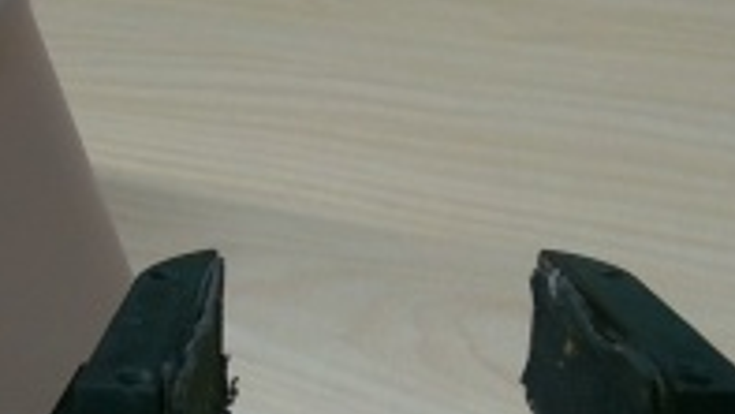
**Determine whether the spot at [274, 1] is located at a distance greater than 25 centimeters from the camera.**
Yes.

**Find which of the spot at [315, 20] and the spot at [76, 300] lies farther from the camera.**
spot at [315, 20]

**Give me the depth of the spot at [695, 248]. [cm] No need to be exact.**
26

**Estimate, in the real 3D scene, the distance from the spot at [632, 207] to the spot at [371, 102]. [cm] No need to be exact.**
11

